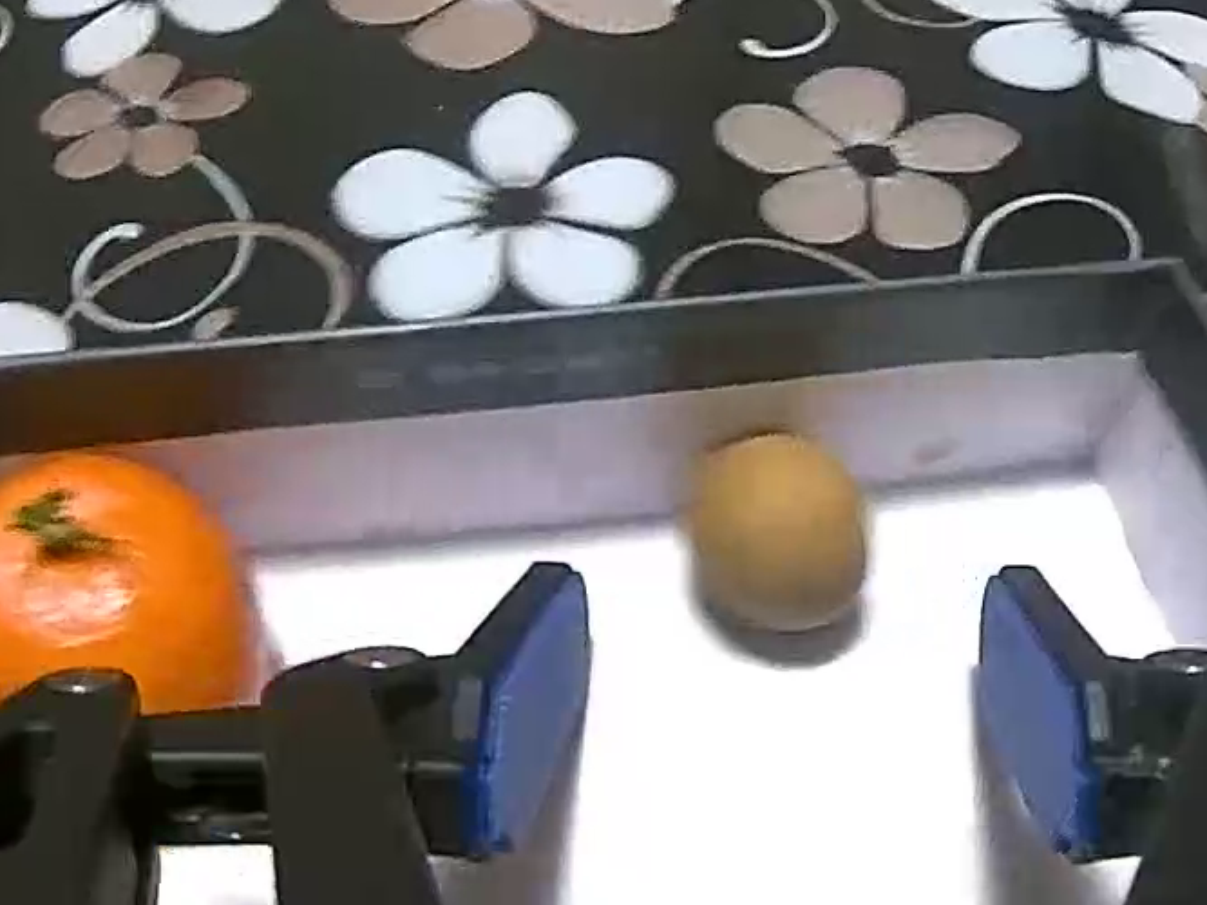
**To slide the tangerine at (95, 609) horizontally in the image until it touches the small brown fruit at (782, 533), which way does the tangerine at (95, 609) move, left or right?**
right

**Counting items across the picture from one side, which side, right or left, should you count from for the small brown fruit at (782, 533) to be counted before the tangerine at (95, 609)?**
right

